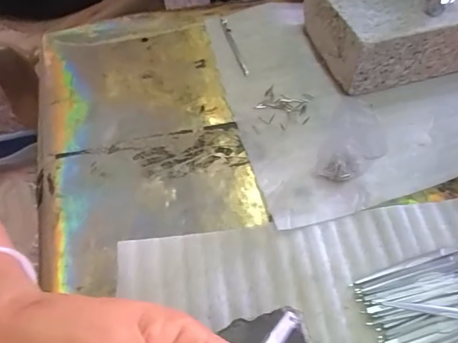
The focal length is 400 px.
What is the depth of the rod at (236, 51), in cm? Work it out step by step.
Opposite edges: (221, 18), (245, 76)
Physical span ≈ 7.7 cm
Apparent span = √((245 - 221)² + (76 - 18)²) = 63 px
Distance from the camera = focal length × physical span / apparent span = 400 × 7.7 / 63 = 48.9 cm
